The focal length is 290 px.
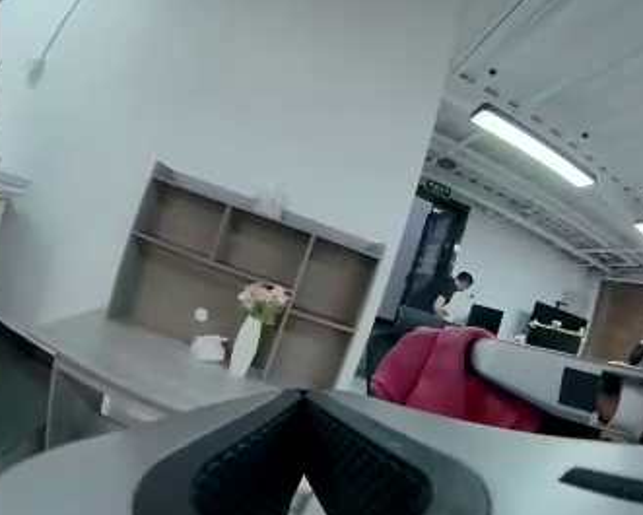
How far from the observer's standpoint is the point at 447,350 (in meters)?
0.18

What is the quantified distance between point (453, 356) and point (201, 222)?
107.5cm

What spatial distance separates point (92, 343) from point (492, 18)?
8.415 ft

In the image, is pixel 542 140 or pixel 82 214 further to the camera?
pixel 542 140

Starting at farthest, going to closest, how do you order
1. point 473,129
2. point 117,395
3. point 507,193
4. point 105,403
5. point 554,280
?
1. point 554,280
2. point 507,193
3. point 473,129
4. point 105,403
5. point 117,395

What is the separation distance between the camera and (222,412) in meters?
0.09

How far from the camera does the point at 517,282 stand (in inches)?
156.11

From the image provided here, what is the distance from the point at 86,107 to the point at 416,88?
59.82 inches

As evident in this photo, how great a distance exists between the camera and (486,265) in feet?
12.79

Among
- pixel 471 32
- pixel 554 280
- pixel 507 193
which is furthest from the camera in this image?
pixel 554 280

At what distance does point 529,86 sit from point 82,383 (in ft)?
10.22

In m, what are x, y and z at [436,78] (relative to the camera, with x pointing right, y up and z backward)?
(0.550, 0.844, -1.207)

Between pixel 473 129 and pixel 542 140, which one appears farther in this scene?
pixel 473 129

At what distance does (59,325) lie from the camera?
0.72 metres

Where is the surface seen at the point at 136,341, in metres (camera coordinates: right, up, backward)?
(-0.631, -0.294, -0.889)

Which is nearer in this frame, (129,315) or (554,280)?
(129,315)

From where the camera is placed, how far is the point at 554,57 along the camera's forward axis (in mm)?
1408

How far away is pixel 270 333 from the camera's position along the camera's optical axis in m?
1.04

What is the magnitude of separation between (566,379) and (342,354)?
1.01m

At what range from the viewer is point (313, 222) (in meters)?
1.13

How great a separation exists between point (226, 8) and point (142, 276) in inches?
50.58

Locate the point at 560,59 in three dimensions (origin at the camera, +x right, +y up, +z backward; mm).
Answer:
(1601, 1293, -1397)

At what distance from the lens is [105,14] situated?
999 mm
